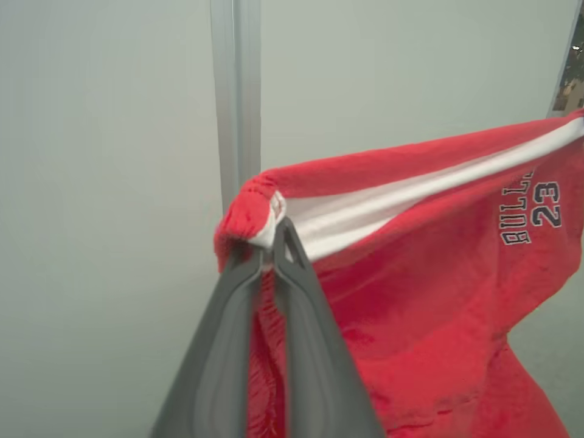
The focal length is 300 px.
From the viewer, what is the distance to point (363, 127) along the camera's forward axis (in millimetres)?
466

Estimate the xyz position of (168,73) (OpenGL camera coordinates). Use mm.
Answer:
(-129, 153, -295)

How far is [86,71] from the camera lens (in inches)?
9.89

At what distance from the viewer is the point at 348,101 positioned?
1.434ft

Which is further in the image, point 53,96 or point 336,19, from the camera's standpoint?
point 336,19

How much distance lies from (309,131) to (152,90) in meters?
0.213

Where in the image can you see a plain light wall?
(21,183)

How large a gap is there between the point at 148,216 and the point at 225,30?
0.756 feet

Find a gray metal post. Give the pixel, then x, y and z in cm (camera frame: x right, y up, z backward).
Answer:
(235,91), at (-6.7, 15.3, -34.6)

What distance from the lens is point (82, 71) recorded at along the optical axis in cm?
25.0

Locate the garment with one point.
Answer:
[416,292]

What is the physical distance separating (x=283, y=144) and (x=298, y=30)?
0.462 feet

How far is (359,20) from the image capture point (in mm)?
400

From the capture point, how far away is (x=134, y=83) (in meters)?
0.277

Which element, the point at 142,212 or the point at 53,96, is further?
the point at 142,212

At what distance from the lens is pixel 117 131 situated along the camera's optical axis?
11.26 inches

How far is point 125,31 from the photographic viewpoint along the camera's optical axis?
25.7 cm

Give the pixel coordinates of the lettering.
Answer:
[544,204]

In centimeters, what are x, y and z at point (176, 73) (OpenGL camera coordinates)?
(-12.2, 15.6, -29.9)

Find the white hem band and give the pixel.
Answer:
[416, 194]
